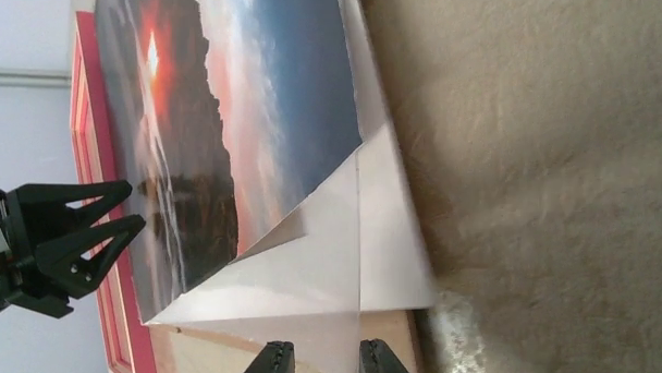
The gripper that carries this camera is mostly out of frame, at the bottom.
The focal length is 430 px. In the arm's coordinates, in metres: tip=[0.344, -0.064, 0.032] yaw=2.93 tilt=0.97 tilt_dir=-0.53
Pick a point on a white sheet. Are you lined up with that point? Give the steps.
White sheet: at (395, 252)
Spot straight below the gripper: (402, 337)
Offset right in the picture ≈ -0.003 m
Offset up in the picture ≈ 0.022 m
Picture right, in the arm's axes = (cos(yaw), sin(yaw)) = (cos(2.93), sin(2.93)) = (-0.978, 0.210)
Picture up, in the arm's axes = (-sin(yaw), cos(yaw)) = (-0.210, -0.978)
Move = offset right · picture right + offset up · picture up = -0.003 · (-0.978, 0.210) + 0.022 · (-0.210, -0.978) = (-0.002, -0.022) m
Goal = tip + move = (0.344, -0.064) + (-0.002, -0.022) = (0.342, -0.086) m
Length of the move = √((-0.002)² + (-0.022)²) = 0.022 m
Lined up (within 0.02 m)? 0.022 ≥ 0.02, so no
